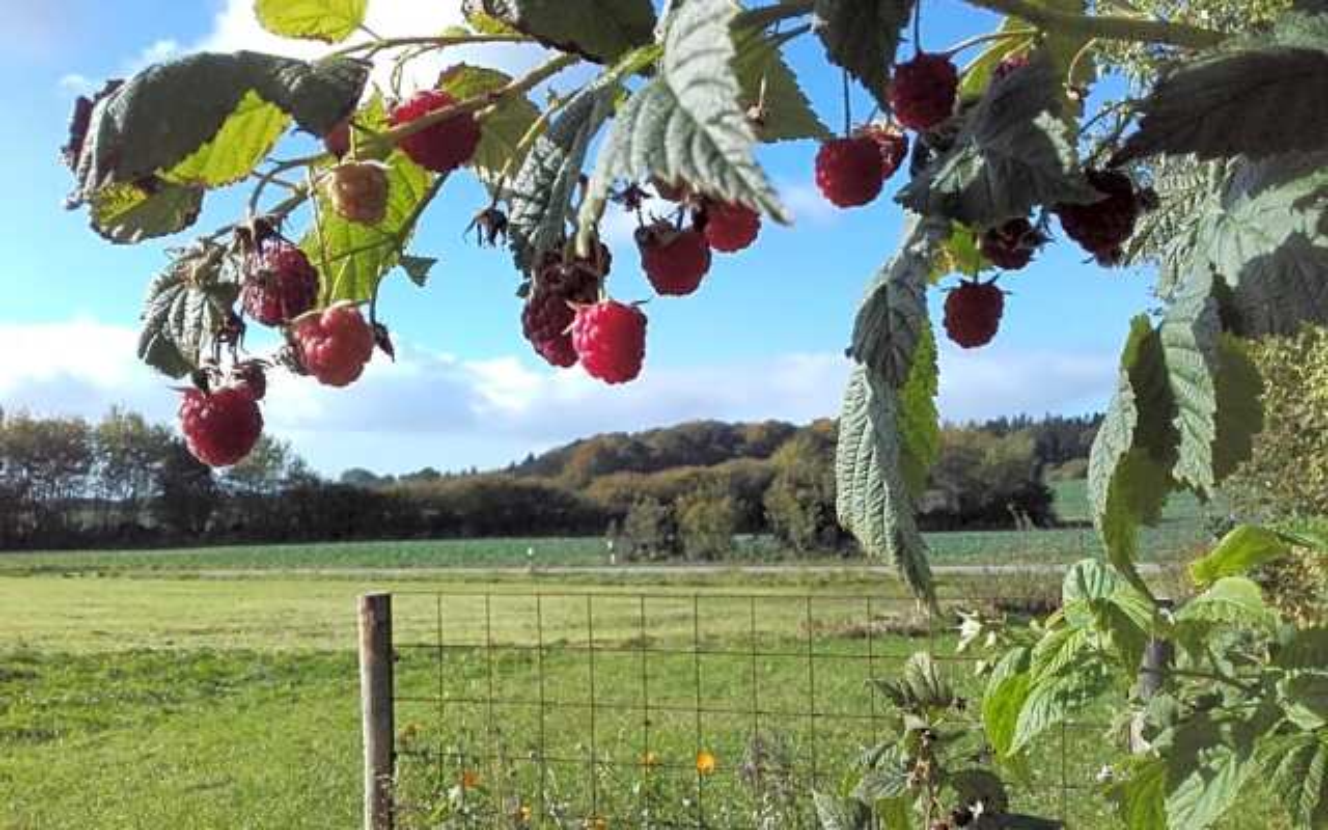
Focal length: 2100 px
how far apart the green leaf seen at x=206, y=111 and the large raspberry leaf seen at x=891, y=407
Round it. 0.15 metres.
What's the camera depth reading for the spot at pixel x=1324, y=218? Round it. 0.45 metres.
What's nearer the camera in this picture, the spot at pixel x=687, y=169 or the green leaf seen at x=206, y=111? The spot at pixel x=687, y=169.
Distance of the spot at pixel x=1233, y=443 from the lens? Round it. 0.51 metres.
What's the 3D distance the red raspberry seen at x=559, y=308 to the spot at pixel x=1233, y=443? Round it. 0.17 metres.
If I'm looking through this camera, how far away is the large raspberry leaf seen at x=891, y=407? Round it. 0.44 metres.
